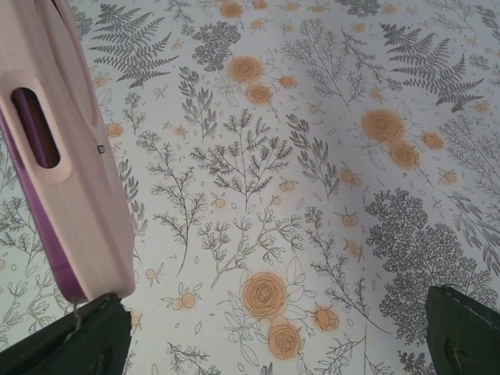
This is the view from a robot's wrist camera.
Question: what move, relative to the hand itself, reaches the pale pink phone case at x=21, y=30
In cm, please. No need to be exact.
Answer: 6 cm to the left, then 7 cm up, then 1 cm forward

